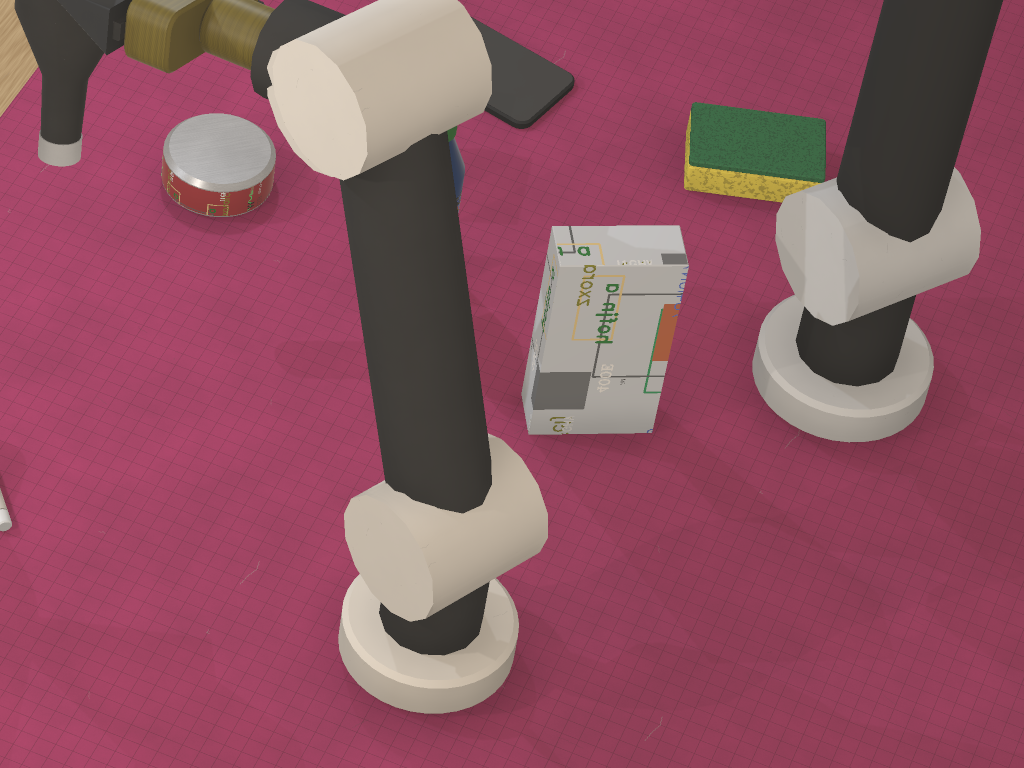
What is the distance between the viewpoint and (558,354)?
2.718 metres

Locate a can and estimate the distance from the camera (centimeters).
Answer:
(218, 165), 288.0 centimeters

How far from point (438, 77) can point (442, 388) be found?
0.219 metres

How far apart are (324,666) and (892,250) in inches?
19.47

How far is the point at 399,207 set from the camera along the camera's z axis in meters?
2.373

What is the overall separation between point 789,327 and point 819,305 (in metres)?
0.100

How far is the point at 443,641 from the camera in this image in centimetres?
257.3

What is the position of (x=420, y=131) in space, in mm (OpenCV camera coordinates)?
(-56, -154, 2345)

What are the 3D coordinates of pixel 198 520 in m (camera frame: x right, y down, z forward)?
(-0.219, 0.096, 2.684)

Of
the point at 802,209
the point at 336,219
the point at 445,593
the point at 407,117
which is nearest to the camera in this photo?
the point at 407,117

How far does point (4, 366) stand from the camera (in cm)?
276.1

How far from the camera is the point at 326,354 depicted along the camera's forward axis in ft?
9.215

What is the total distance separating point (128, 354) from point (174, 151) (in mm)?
185

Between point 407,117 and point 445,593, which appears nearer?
point 407,117

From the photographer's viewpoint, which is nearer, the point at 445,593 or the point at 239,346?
the point at 445,593

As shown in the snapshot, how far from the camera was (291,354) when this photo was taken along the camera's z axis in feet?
9.200

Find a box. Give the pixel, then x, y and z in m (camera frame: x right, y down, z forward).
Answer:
[603, 329], at (0.065, -0.038, 2.705)

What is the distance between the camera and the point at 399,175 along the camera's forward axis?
2.362 metres

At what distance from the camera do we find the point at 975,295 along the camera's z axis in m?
2.935
